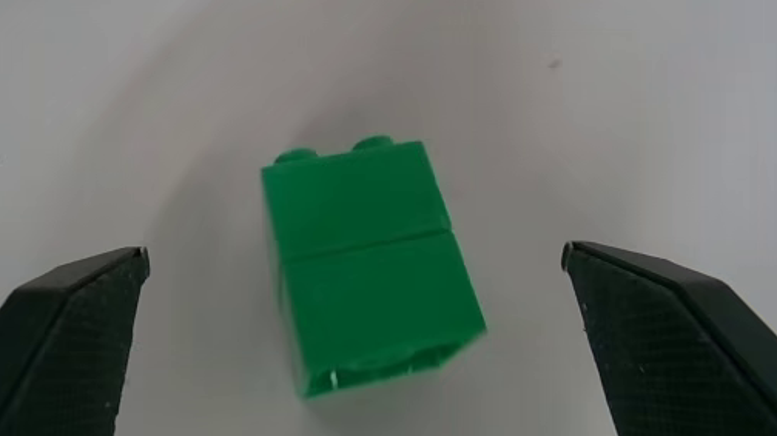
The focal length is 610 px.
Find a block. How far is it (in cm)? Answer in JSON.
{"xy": [369, 264], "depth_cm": 10.7}
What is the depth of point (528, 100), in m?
0.159
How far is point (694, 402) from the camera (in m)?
0.070
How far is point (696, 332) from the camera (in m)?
0.070
